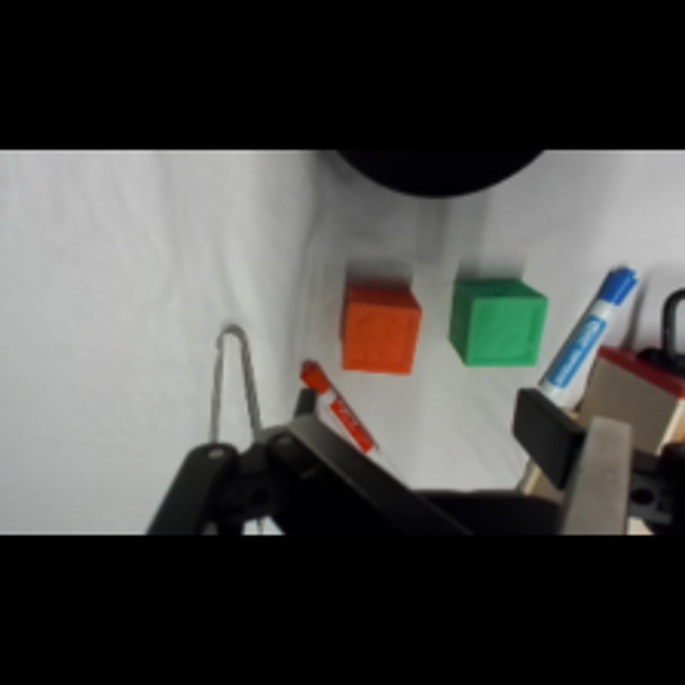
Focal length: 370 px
Input: How far is the small rigid red-orange cube seen at (380,325) away from the small bright green cube seen at (496,319), in centimeters?
Output: My estimate is 8.8 centimetres.
Input: How far is the surface at (344,243) away from the surface at (212,295), in centimeters?
Output: My estimate is 12.3 centimetres.
Input: How far is the surface at (87,457) away from the surface at (536,227), in centimeters?
Output: My estimate is 48.9 centimetres.
